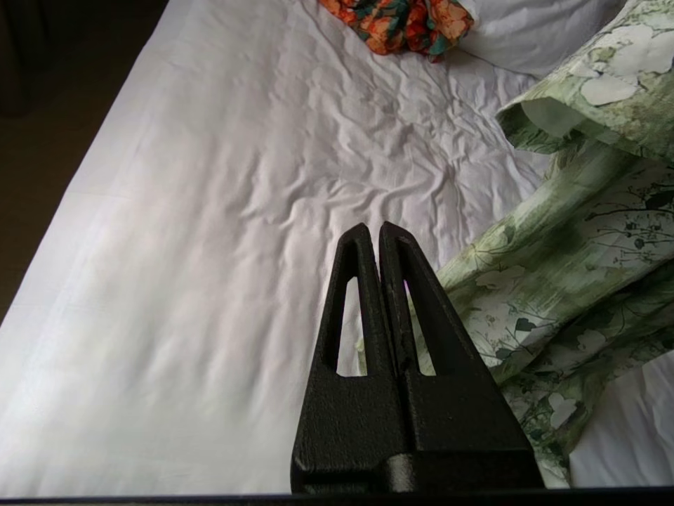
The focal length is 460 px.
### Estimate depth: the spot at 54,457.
17.6 in

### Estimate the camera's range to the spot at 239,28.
33.7 in

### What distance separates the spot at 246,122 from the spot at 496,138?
20.8 in

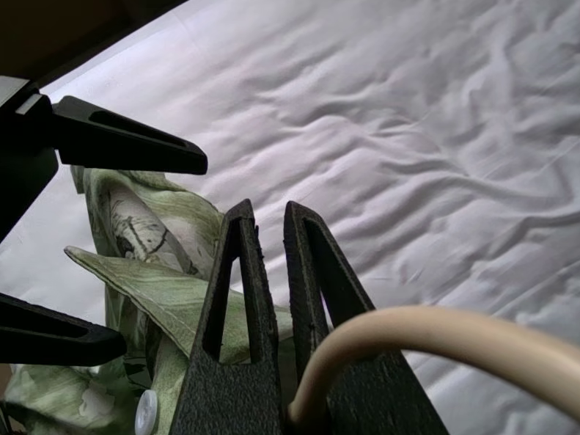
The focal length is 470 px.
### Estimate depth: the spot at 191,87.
23.6 in

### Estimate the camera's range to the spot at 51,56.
59.5 in

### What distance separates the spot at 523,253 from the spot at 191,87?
16.8 in

